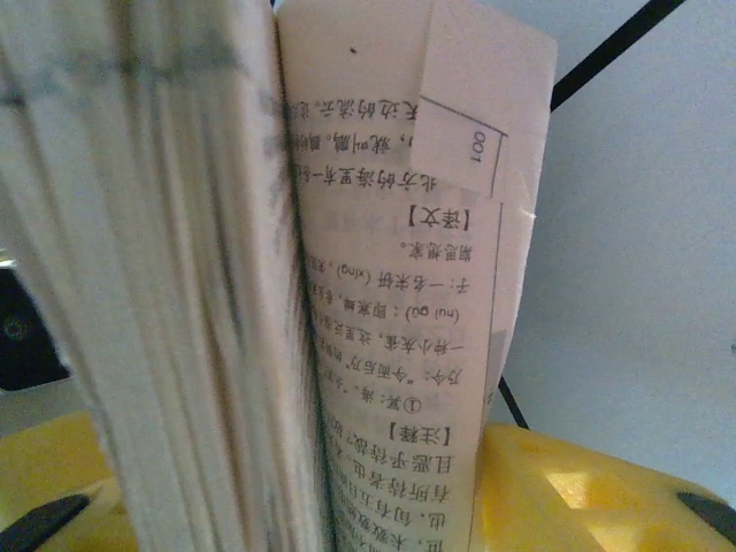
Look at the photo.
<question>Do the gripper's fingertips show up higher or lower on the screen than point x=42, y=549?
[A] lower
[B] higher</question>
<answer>[B]</answer>
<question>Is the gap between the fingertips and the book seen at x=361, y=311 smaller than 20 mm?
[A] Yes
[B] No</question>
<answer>[B]</answer>
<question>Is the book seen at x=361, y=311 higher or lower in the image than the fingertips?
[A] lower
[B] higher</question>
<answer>[B]</answer>
